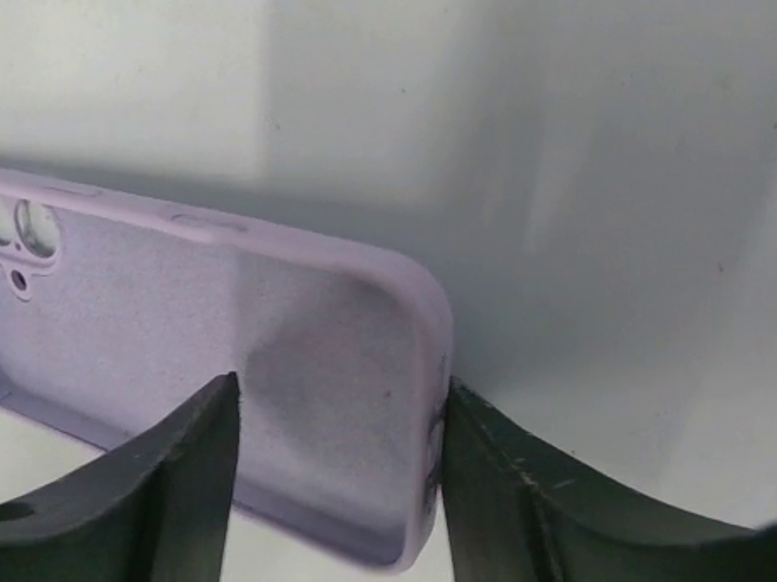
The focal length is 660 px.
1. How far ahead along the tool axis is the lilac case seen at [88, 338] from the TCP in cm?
2.6 cm
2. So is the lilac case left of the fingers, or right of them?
Left
